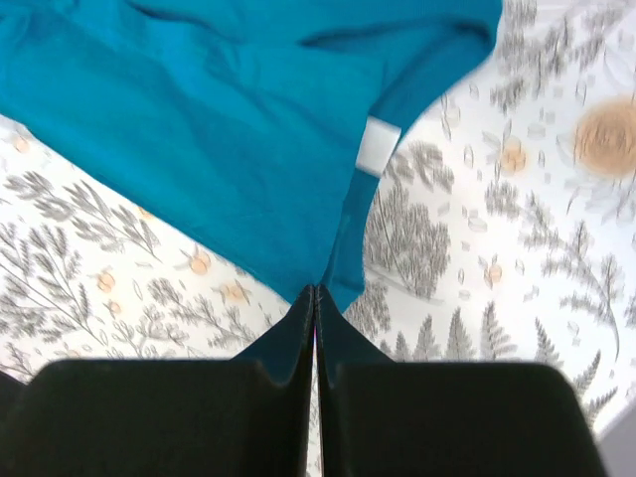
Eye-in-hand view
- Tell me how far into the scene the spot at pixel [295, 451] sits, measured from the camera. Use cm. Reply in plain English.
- Measured from the camera, the spot at pixel [295, 451] is 6.3 cm away.
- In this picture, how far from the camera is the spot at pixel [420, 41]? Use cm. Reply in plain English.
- The depth of the spot at pixel [420, 41] is 19.7 cm.
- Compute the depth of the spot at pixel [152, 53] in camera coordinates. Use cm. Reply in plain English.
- The camera is separated from the spot at pixel [152, 53] by 21.3 cm.
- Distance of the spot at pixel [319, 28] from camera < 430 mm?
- yep
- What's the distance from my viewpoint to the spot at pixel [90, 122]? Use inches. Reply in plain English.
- Seen from the camera, the spot at pixel [90, 122] lies at a depth of 8.9 in.
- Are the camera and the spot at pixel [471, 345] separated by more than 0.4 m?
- nope
